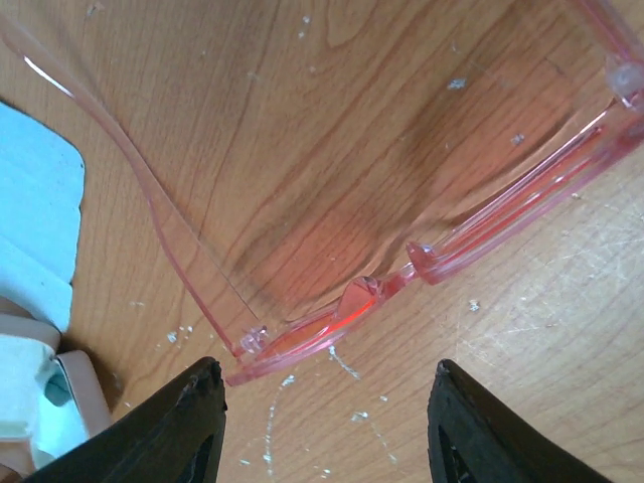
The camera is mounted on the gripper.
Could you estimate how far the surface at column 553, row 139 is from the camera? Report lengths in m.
0.107 m

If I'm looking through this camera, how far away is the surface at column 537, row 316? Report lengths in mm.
132 mm

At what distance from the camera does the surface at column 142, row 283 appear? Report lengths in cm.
19.9 cm

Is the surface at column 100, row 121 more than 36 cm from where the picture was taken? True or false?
false

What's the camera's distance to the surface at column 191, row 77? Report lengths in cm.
13.8 cm

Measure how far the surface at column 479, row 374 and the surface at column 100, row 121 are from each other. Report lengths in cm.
18.3 cm

